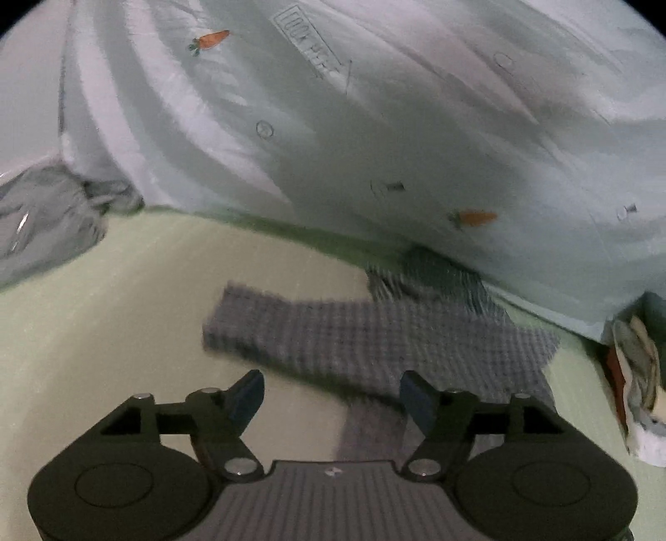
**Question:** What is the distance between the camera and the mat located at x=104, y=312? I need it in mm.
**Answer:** 272 mm or so.

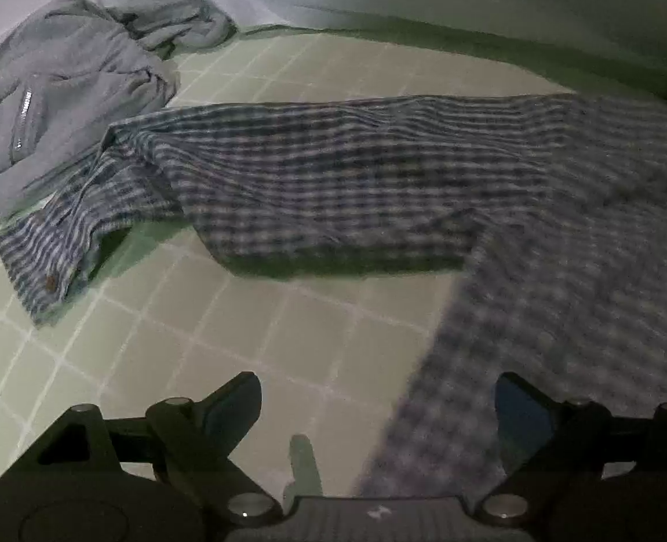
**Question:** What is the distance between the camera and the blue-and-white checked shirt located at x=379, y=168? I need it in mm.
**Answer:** 269 mm or so.

